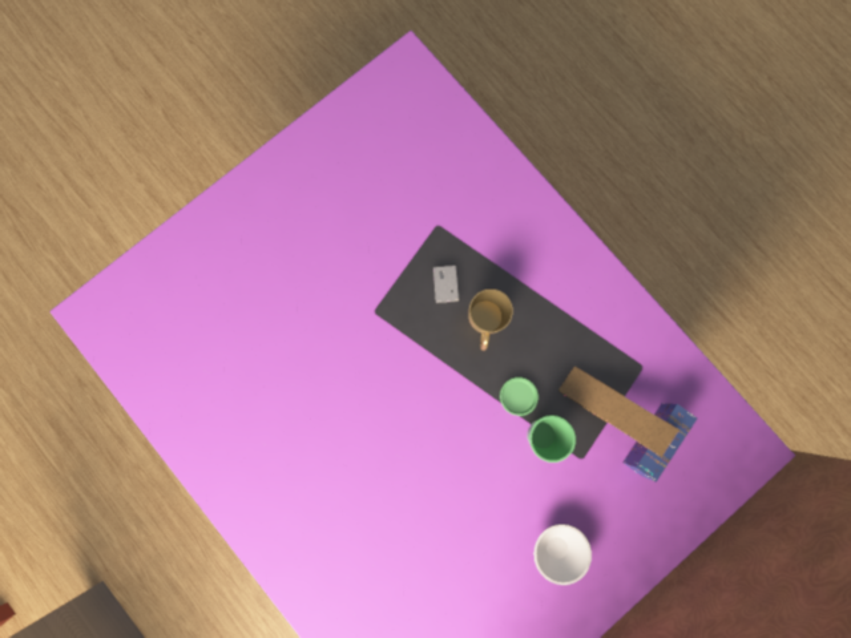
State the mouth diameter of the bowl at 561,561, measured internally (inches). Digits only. 3.5
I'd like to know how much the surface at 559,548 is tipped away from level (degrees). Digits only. 1
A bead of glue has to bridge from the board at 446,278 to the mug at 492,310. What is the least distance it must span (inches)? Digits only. 1.0
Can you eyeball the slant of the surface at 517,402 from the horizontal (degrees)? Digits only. 0
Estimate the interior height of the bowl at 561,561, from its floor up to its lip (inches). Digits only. 1.5
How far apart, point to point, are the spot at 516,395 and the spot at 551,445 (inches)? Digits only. 4.2
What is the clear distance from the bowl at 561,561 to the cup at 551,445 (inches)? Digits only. 4.5
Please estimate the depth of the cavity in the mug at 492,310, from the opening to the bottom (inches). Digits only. 3.0
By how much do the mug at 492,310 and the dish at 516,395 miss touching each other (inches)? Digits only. 2.9
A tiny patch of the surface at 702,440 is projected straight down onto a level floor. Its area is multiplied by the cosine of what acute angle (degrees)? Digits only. 0
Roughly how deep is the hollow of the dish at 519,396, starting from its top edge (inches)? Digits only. 0.4
